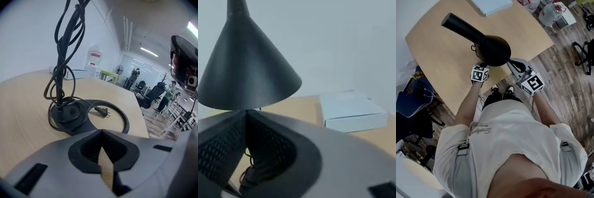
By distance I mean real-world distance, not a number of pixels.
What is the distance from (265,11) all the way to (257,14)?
79 millimetres

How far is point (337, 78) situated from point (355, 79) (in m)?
0.142

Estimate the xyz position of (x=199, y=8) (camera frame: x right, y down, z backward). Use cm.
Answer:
(-96.3, -86.9, -82.1)

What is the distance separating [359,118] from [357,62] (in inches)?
24.61

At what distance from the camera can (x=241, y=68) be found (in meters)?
0.123

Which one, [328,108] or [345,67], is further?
[345,67]

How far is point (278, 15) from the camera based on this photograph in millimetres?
882

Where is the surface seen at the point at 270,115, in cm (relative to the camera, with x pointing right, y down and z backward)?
(-2.2, 1.4, -11.1)

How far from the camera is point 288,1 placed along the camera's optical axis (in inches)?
33.33

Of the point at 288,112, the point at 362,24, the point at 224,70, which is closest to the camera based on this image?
the point at 224,70

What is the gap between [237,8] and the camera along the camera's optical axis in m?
0.144

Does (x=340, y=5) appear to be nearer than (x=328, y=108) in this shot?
No

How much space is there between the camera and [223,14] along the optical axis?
2.815ft

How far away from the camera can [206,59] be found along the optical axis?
0.990 meters

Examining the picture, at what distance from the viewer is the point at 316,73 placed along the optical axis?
102.3cm

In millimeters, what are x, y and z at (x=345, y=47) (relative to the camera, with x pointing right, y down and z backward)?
(384, -361, -964)

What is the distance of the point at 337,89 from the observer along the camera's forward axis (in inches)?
41.69

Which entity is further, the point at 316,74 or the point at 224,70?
the point at 316,74

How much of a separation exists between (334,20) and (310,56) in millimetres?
333

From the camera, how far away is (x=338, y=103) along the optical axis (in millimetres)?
656

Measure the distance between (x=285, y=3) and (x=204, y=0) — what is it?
0.877 meters

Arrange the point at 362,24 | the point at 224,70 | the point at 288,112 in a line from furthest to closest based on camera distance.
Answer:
the point at 362,24
the point at 288,112
the point at 224,70

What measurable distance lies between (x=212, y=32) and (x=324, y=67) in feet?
3.478
